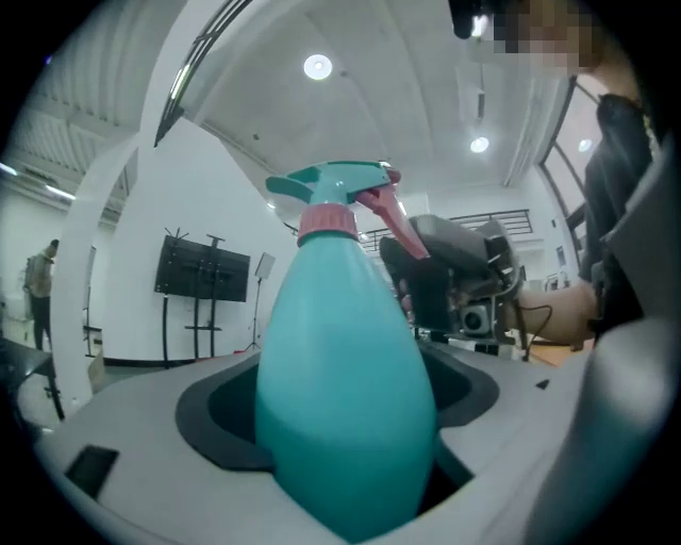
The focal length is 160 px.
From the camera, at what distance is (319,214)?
0.249ft

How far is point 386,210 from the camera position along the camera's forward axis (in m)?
0.12

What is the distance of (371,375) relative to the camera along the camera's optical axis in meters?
0.04

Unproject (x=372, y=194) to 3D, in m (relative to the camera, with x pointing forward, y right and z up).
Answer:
(0.121, 0.024, 0.062)

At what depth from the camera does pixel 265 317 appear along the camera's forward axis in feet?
5.70

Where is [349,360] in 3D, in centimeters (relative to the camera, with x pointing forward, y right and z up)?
(4.2, 0.2, -2.6)

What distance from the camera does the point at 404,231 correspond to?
0.355 ft

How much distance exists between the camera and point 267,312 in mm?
1778

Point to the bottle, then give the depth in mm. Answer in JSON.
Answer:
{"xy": [346, 405], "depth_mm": 37}

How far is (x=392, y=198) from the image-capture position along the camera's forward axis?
12.3cm

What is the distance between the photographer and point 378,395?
0.04 metres
